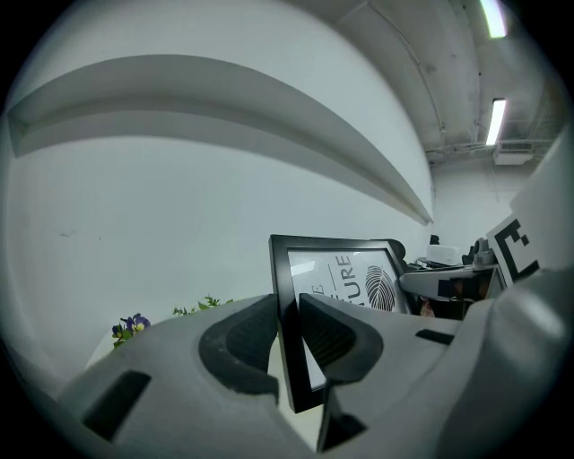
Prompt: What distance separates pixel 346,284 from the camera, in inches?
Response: 5.4 inches.

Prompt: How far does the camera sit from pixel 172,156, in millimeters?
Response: 275 millimeters.

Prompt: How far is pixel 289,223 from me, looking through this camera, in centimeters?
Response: 47.1 centimeters.

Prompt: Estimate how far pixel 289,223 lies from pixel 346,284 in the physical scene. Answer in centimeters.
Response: 34.8 centimeters.

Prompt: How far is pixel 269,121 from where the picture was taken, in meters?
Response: 0.405 meters.

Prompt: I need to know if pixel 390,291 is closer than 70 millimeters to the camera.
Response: No.

